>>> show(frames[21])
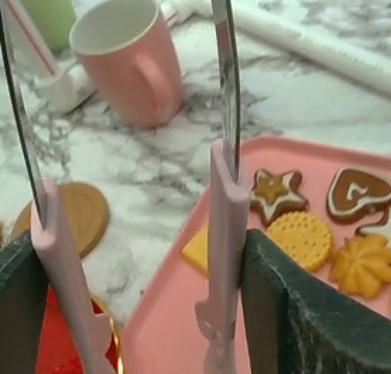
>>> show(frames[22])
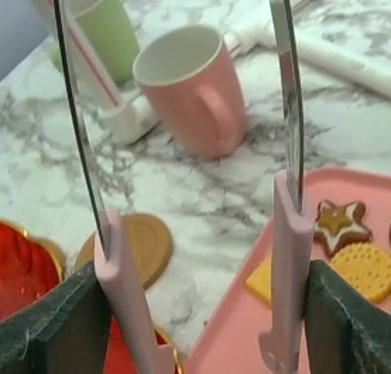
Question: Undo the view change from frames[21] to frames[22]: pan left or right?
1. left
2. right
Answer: 2.

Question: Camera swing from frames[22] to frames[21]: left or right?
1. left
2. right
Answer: 2.

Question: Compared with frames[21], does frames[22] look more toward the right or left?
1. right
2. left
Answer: 2.

